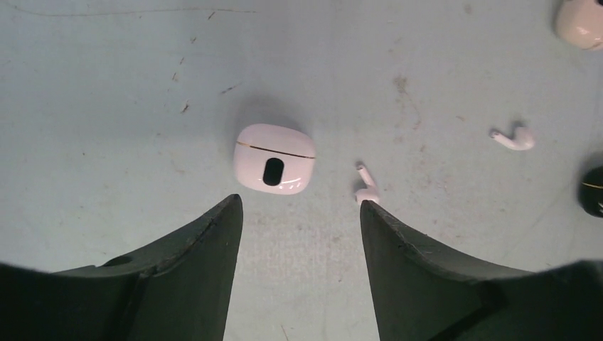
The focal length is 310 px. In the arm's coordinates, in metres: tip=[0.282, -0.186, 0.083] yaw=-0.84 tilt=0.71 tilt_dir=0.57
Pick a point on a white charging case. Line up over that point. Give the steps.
White charging case: at (275, 149)
Spot straight below the gripper: (288, 183)
Offset right in the picture ≈ -0.008 m
Offset up in the picture ≈ 0.023 m
Picture right, in the arm's axes = (cos(yaw), sin(yaw)) = (cos(-0.84), sin(-0.84)) = (0.667, -0.745)
Picture up, in the arm's axes = (-sin(yaw), cos(yaw)) = (0.745, 0.667)
Move = offset right × picture right + offset up × picture up = -0.008 × (0.667, -0.745) + 0.023 × (0.745, 0.667) = (0.012, 0.021) m
New position = tip + move = (0.282, -0.186) + (0.012, 0.021) = (0.294, -0.165) m
Length of the move = √(0.012² + 0.021²) = 0.024 m
Already lined up (within 0.02 m)? 0.024 ≥ 0.02, so no
